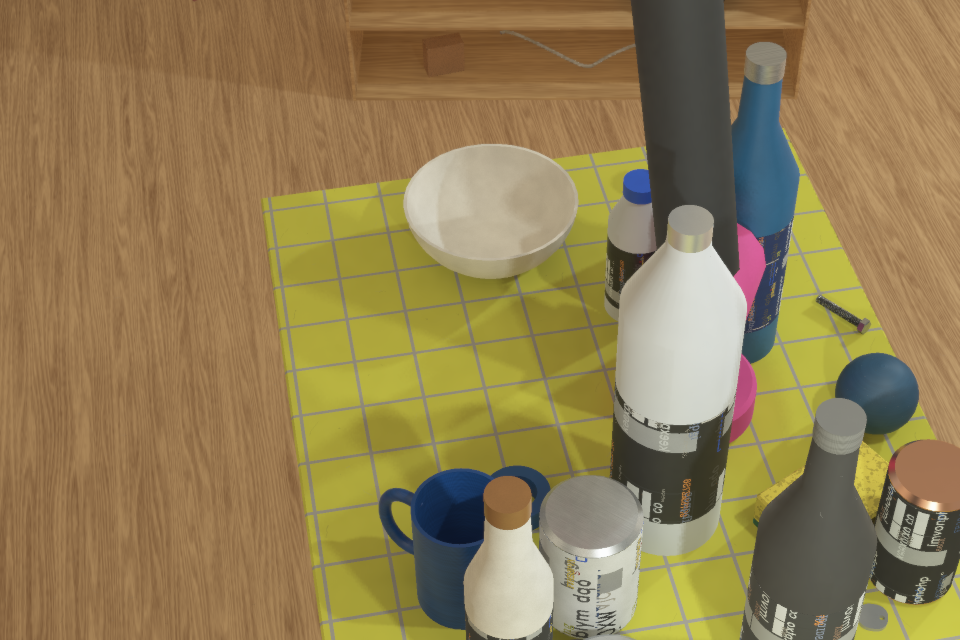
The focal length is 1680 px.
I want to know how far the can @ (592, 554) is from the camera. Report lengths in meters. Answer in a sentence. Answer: The can @ (592, 554) sits about 1.17 metres away.
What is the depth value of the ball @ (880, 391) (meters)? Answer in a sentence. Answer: It's about 1.33 metres away.
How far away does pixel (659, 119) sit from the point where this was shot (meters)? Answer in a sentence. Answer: The depth is 1.17 metres.
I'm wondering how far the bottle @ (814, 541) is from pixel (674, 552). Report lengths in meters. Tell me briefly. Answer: Somewhere around 0.26 metres.
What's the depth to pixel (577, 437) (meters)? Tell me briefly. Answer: Roughly 1.39 metres.
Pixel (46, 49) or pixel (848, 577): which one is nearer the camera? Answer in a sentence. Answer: It looks like pixel (848, 577) is nearer.
